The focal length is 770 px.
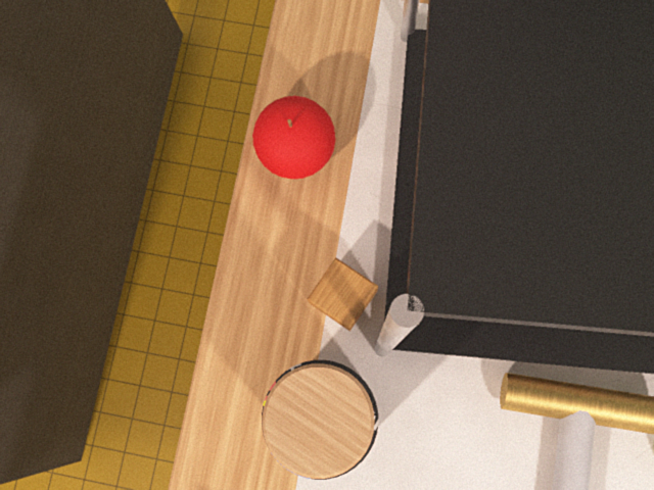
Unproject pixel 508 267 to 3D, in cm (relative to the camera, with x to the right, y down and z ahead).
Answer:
(6.1, 0.8, 25.8)

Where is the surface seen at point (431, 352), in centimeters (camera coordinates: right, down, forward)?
(7.7, 8.0, 57.0)

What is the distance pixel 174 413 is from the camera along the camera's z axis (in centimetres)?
129.4

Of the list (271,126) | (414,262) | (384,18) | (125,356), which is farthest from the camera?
(125,356)

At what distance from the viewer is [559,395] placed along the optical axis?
1.799ft

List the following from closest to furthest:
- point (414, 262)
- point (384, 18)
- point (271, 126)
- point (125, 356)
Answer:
point (414, 262) → point (271, 126) → point (384, 18) → point (125, 356)

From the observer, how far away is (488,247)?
26.0cm

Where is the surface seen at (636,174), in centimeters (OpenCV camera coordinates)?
(10.5, -2.4, 26.2)

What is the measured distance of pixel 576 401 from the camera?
54.7 cm

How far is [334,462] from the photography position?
0.426 metres

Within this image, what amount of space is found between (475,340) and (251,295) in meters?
0.173

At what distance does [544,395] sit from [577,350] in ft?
0.147

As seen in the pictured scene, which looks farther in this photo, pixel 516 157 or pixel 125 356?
pixel 125 356

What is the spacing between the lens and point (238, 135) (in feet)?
4.507

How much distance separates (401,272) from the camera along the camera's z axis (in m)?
0.581

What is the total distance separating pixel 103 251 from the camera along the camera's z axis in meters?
1.214

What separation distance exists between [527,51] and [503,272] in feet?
0.260

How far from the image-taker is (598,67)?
269 millimetres

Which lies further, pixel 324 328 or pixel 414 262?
pixel 324 328

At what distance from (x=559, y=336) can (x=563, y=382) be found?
0.110 feet

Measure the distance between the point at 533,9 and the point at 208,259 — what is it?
43.50 inches

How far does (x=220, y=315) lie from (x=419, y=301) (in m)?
0.359
